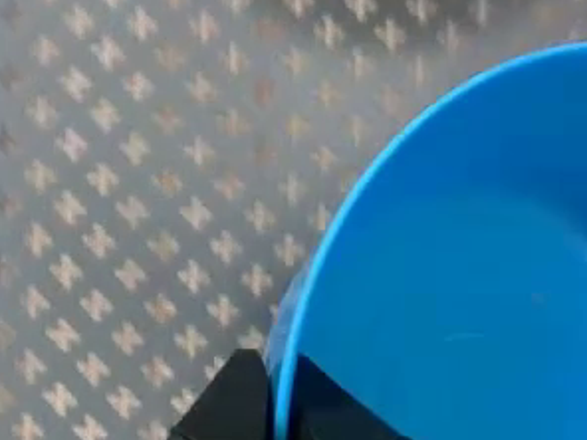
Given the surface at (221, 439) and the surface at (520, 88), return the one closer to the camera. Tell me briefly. Closer: the surface at (221, 439)
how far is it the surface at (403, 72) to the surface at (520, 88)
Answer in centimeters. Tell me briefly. About 5.7 centimetres.
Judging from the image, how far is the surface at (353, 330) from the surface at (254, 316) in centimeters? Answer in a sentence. I get 3.4 centimetres.
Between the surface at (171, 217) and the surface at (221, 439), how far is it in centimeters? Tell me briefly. approx 9.4 centimetres
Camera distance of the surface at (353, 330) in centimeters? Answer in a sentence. It's roughly 13.2 centimetres from the lens.
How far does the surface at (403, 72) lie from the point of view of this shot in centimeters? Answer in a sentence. Its depth is about 16.9 centimetres.
